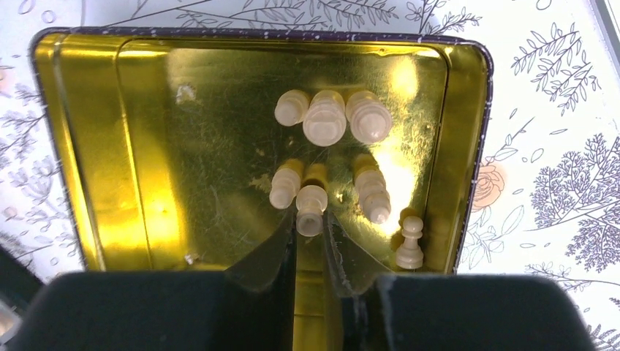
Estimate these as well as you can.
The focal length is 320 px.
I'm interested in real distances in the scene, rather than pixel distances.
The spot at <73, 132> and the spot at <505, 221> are nine inches apart.
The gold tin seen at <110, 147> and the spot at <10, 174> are four inches apart.
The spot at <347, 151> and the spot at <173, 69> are four inches apart.
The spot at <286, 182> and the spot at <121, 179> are three inches apart.
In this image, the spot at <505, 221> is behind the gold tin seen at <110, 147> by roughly one inch.
